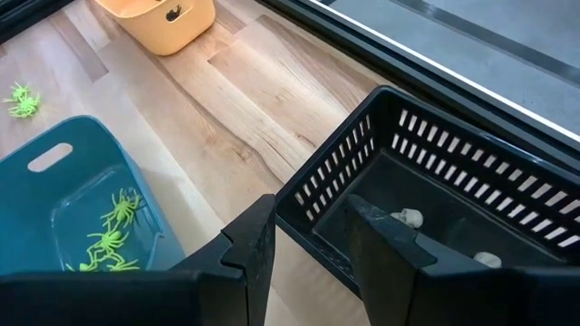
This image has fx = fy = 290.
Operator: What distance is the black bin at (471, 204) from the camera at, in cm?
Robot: about 19.0 centimeters
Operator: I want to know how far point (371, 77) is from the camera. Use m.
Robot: about 0.262 meters
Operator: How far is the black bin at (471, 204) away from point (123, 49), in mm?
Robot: about 392 millimeters
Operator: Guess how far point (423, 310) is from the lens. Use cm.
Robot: about 5.8 centimeters
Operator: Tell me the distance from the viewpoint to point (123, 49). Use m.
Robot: about 0.353 meters
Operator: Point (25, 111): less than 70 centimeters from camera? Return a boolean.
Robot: true
